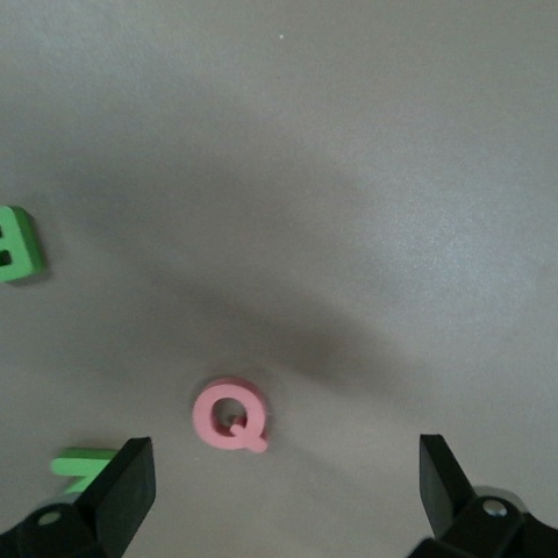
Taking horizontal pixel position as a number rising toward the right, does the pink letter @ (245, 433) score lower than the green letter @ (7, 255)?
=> No.
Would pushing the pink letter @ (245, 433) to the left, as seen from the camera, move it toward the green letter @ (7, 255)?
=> Yes.
